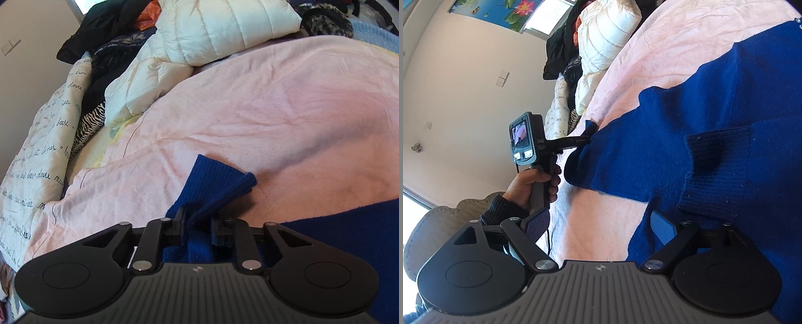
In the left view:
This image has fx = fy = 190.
Going by depth from the camera, is pixel <316, 115> the nearer one relative to the pink sheet near <274, 112>?
Yes

Is it more than 10 in from the camera to the script-printed cloth near <37, 155>?
Yes

The white puffer jacket near <219, 27> is how far from the camera, in inches? Leave out the unit.
11.3

What's the range from the camera to pixel <67, 98>, in inches? Leave out the unit.
15.8

pixel <251, 16> vs pixel <83, 250>, which is further away
pixel <251, 16>

I'm checking: pixel <248, 149> further than 9.7 in from the camera?
No

